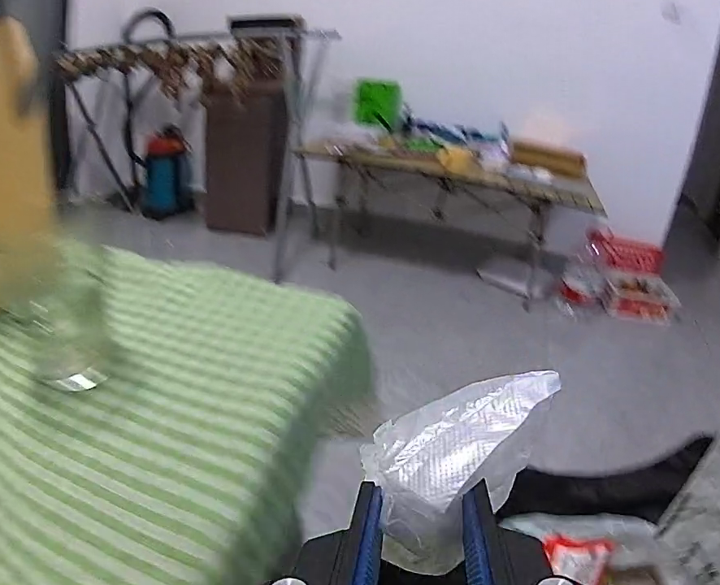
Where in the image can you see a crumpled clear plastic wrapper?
[458,452]

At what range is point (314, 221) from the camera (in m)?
2.40

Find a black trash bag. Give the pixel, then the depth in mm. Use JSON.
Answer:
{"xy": [596, 485], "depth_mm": 538}

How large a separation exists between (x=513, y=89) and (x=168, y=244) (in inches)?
65.66

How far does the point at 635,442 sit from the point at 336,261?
1.36 meters

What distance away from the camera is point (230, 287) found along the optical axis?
15.73 inches

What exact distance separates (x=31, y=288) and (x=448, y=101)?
208.2 centimetres

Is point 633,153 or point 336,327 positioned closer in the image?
point 336,327

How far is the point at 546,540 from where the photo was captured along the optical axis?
40.8cm

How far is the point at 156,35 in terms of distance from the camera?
7.539 feet

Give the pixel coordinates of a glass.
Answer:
[68,331]

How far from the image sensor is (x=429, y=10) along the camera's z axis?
190.4 centimetres

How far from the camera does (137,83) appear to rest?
2385 millimetres

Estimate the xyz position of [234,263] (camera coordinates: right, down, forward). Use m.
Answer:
(-0.527, -0.130, 2.062)

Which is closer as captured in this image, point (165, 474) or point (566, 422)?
point (165, 474)

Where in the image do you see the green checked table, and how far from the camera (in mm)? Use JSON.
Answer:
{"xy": [19, 444], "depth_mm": 234}

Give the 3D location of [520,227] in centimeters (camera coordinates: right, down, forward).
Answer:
(71.0, -30.8, 216.2)

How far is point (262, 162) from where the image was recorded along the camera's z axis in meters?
2.12

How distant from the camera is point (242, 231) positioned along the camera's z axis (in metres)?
2.31

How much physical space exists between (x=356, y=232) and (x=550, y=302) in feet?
3.14

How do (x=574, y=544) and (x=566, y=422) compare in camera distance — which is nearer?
(x=574, y=544)
